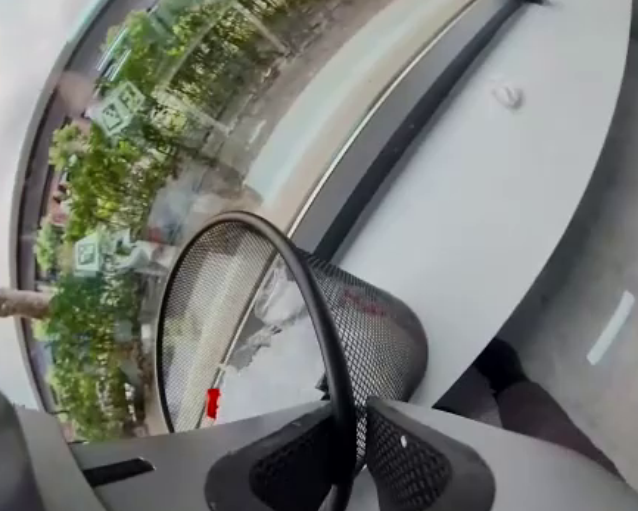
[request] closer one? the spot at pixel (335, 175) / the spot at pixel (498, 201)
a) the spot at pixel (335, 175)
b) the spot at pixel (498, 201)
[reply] b
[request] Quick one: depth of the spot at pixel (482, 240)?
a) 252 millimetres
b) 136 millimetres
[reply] a
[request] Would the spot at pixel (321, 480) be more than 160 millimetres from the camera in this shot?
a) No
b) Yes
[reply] a
